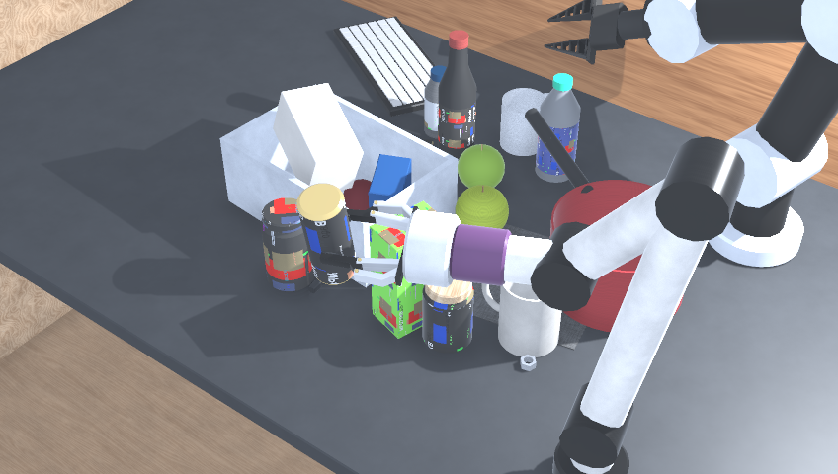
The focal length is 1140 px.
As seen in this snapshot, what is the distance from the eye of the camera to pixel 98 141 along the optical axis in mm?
1919

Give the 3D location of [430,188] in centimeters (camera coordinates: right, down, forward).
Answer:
(1.6, -7.1, 165.5)

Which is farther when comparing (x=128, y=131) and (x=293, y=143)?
(x=128, y=131)

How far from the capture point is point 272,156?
181.2 centimetres

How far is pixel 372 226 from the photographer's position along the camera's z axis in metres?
1.495

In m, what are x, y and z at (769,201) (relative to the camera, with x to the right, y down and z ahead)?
(0.488, -0.049, 1.589)

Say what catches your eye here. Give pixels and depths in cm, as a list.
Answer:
- jar (285, 246): 157.3 cm
- mug (515, 121): 184.6 cm

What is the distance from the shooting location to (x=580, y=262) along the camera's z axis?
3.955 feet

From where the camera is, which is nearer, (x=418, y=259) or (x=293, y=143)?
(x=418, y=259)

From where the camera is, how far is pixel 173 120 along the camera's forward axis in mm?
1965

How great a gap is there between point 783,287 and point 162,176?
0.976m

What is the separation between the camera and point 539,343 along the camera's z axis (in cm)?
151.9

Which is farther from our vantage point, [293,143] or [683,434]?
[293,143]

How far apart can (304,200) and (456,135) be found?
60.2 centimetres

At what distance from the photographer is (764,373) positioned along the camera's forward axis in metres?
1.515

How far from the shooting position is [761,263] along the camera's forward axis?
166.6 centimetres

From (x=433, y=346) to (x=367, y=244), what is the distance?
0.175m

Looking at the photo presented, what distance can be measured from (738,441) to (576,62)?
2.873 feet
